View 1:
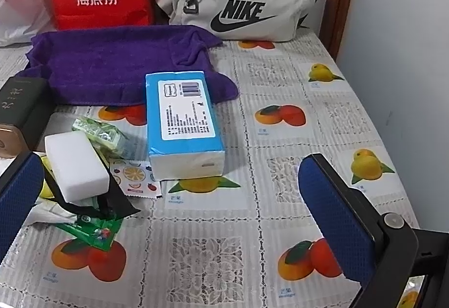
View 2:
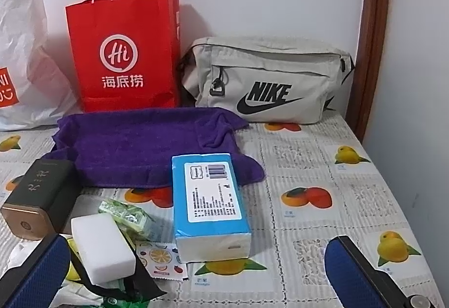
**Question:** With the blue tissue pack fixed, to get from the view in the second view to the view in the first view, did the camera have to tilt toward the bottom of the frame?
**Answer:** yes

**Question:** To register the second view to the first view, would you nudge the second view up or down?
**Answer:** up

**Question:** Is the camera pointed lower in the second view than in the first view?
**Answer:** no

